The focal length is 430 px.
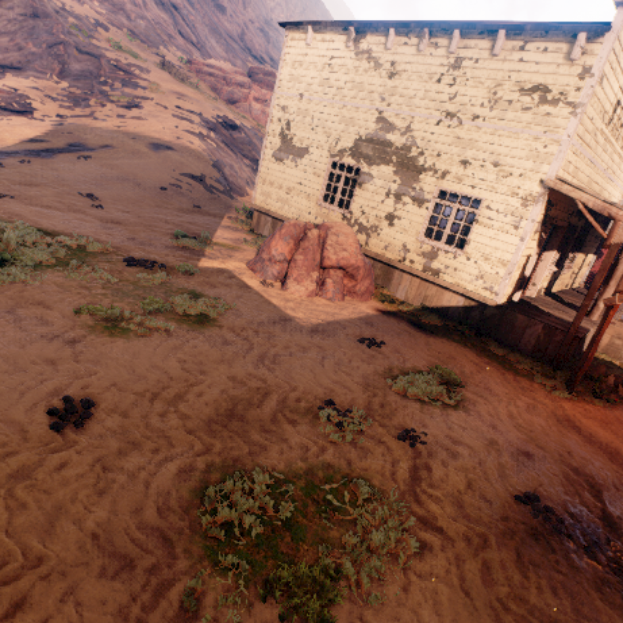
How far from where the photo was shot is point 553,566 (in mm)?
4490

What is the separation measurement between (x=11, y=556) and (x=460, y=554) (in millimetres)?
3942

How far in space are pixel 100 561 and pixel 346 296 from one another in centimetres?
939

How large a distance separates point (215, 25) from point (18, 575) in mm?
61712

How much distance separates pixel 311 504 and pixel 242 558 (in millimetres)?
1007

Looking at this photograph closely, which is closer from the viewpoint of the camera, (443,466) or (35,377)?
(35,377)

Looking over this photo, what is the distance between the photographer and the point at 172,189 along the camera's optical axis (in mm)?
19387

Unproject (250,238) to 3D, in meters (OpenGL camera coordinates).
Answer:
(-2.24, 2.66, -15.89)

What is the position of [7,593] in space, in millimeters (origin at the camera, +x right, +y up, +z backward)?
(-2037, -1893, -2809)

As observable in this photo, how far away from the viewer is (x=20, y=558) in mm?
3058

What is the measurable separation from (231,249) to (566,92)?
9502mm

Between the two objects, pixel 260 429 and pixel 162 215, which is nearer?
pixel 260 429

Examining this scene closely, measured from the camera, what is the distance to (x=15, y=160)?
1682 cm

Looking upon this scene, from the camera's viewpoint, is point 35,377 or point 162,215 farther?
point 162,215

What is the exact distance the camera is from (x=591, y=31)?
9380 mm

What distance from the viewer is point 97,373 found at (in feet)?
18.3

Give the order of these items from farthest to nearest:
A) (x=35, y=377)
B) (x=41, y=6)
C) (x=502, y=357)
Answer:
(x=41, y=6)
(x=502, y=357)
(x=35, y=377)

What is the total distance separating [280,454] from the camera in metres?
5.03

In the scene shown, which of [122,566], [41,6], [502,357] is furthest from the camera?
[41,6]

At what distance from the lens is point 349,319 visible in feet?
33.5

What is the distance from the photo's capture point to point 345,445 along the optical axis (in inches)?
217

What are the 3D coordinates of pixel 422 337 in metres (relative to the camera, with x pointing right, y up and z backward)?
(2.64, -0.62, -10.37)

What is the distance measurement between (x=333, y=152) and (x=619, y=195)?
11.5m
